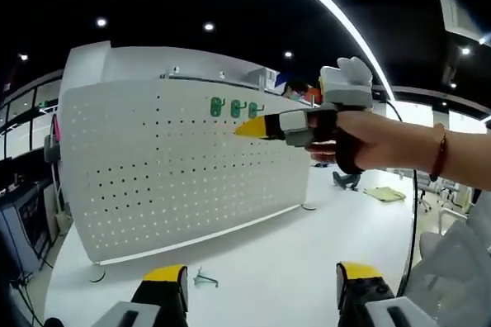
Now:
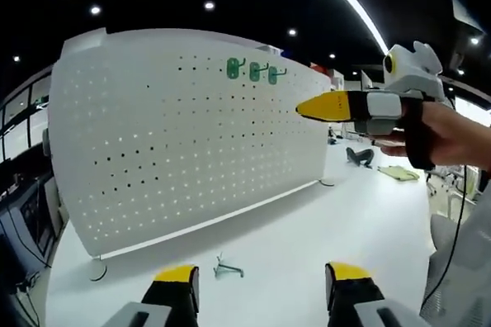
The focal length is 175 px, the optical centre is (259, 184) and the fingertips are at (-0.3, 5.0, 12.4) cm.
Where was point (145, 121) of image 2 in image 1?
[141, 153]
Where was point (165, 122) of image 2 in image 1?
[158, 154]
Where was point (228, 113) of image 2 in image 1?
[212, 147]
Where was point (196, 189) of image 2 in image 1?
[184, 212]
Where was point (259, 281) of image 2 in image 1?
[241, 293]
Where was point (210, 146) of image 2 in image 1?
[195, 176]
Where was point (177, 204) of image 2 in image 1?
[167, 223]
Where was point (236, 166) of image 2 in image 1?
[218, 193]
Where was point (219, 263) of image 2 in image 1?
[198, 274]
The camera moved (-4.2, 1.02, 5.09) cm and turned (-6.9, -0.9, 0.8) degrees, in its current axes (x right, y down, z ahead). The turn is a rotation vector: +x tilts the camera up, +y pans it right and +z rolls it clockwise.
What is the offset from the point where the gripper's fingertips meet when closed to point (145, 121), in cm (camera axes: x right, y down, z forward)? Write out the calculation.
Same point in image 1: (141, 153)
Lens distortion: too large to triangulate
Estimated depth ≈ 21.8 cm
Right of the camera ≈ -17.7 cm
Down from the camera ≈ -9.8 cm
From the fingertips = (right, down, depth) - fingertips = (-17.7, -9.8, 21.8) - (-0.3, 5.0, 12.4) = (-17.4, -14.8, 9.4) cm
Between the fingers? no
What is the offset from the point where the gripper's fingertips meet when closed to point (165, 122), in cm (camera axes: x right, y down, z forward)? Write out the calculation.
Same point in image 1: (158, 154)
Lens distortion: too large to triangulate
Estimated depth ≈ 24.0 cm
Right of the camera ≈ -15.1 cm
Down from the camera ≈ -10.0 cm
From the fingertips = (right, down, depth) - fingertips = (-15.1, -10.0, 24.0) - (-0.3, 5.0, 12.4) = (-14.8, -15.0, 11.6) cm
Between the fingers? no
